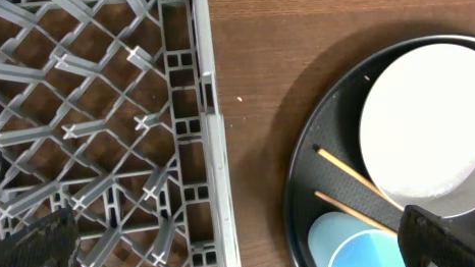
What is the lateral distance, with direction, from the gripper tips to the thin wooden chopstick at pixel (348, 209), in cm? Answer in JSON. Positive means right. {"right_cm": 11.6}
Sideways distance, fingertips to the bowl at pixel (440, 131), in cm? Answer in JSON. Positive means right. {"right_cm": 22.4}
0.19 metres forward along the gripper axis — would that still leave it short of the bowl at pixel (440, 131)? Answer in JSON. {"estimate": true}
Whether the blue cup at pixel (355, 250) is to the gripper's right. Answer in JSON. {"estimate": true}
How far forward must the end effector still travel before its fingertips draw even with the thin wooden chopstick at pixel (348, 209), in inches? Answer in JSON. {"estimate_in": 8.0}
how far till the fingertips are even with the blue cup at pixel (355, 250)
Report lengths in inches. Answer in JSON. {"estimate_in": 6.1}
